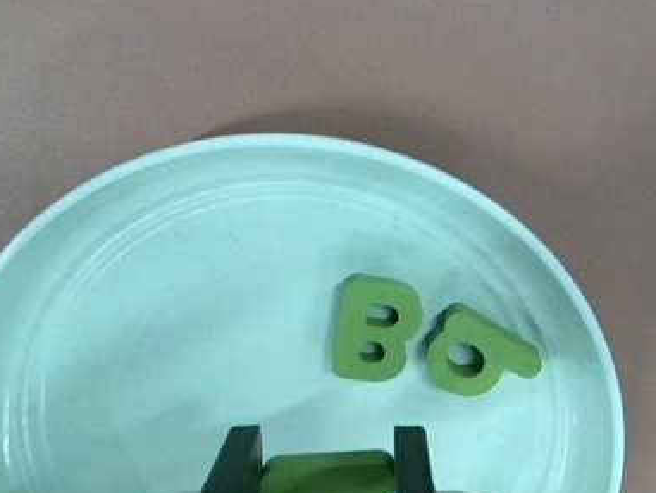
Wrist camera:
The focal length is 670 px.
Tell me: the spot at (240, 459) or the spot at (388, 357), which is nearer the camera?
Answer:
the spot at (240, 459)
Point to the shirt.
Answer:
not in this picture
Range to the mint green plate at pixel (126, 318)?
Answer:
around 20.7 cm
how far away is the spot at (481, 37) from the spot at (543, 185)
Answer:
around 4.8 cm
